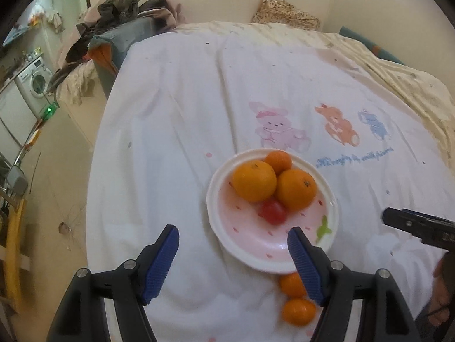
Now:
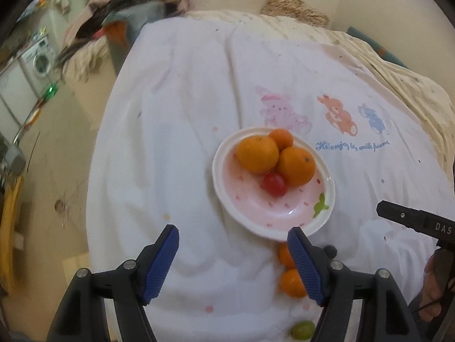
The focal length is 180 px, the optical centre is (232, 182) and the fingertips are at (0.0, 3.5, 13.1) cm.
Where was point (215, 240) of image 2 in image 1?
[214, 276]
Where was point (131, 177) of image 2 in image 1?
[125, 212]
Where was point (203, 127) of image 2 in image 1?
[196, 154]
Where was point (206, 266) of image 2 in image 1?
[207, 301]
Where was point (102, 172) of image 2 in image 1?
[97, 206]
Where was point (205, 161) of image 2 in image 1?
[199, 192]
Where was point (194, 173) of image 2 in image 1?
[188, 206]
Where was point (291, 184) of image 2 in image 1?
[290, 210]
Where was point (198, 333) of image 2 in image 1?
out of view
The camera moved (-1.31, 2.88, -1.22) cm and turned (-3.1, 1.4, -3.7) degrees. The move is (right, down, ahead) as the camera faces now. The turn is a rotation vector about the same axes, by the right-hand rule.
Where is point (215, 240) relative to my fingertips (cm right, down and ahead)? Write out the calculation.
Same point in image 1: (214, 276)
Lens distortion: too large to triangulate
Estimated depth ~ 21.7 cm
Right of the camera ~ -2.1 cm
Down from the camera ~ 7.4 cm
Offset = (right, down, depth) - fingertips = (-2.1, 7.4, 21.7) - (0.0, 3.5, 13.1) = (-2.1, 3.9, 8.6) cm
Between the fingers? no
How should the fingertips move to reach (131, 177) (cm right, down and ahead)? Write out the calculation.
Same point in image 1: (125, 212)
Lens distortion: too large to triangulate
Estimated depth ~ 22.4 cm
Right of the camera ~ -14.2 cm
Down from the camera ~ -0.7 cm
Offset = (right, down, depth) - fingertips = (-14.2, -0.7, 22.4) - (0.0, 3.5, 13.1) = (-14.2, -4.2, 9.3) cm
Between the fingers? no
